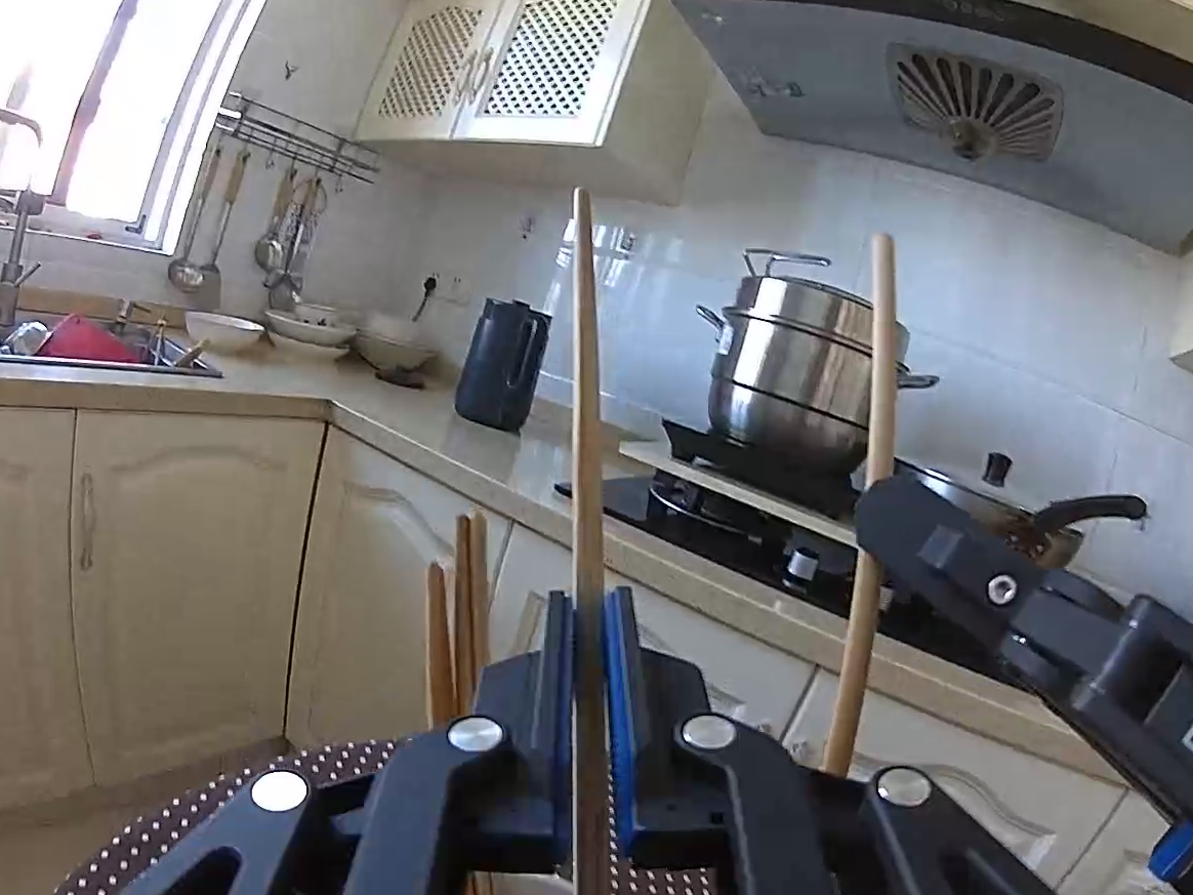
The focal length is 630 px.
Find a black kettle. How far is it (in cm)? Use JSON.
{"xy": [511, 335], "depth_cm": 106.9}
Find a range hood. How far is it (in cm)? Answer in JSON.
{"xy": [967, 76], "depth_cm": 65.6}
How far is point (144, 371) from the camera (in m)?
0.72
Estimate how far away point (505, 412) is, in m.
1.10
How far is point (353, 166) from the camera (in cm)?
135.2
